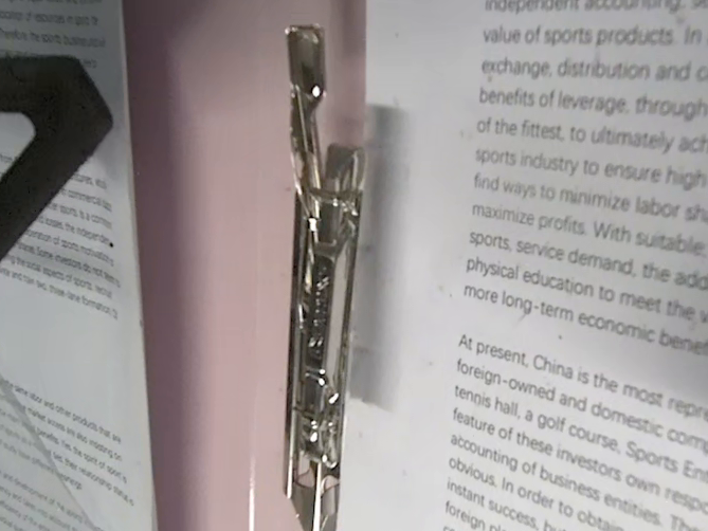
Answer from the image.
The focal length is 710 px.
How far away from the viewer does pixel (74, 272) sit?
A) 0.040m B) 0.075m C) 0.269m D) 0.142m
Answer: C
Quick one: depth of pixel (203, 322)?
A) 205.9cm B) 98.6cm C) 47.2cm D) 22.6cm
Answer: D
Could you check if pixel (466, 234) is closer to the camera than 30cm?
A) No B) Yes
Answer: B
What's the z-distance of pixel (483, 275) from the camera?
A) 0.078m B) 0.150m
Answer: B
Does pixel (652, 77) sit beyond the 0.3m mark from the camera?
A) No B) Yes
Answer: A
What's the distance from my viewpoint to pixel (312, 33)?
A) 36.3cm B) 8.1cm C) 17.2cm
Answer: C
